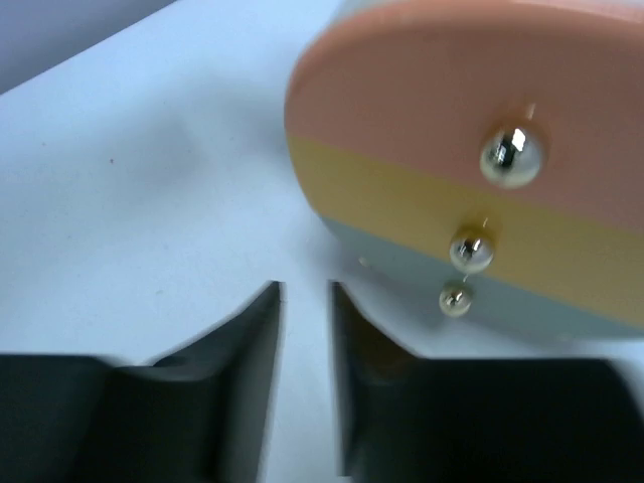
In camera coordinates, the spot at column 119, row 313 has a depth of 37.7 cm.
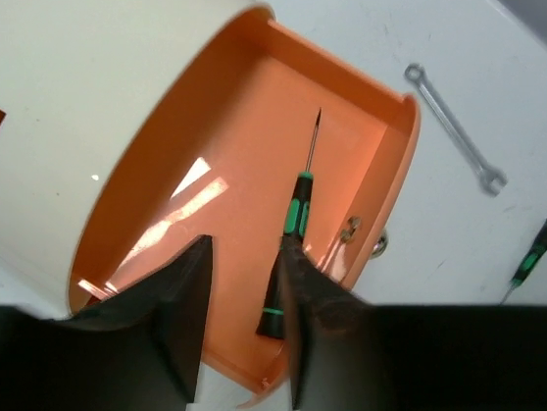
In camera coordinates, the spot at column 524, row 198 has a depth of 46.8 cm.
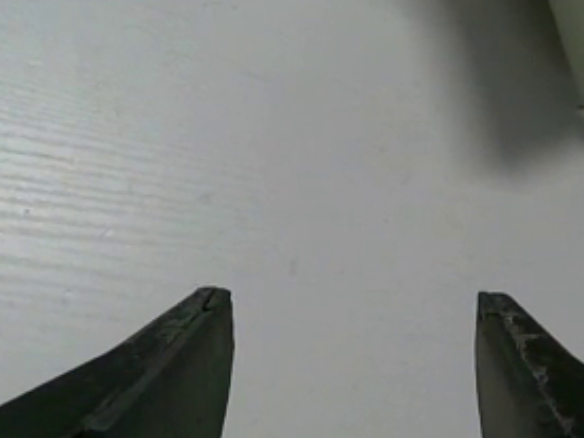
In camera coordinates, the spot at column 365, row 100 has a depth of 39.4 cm.
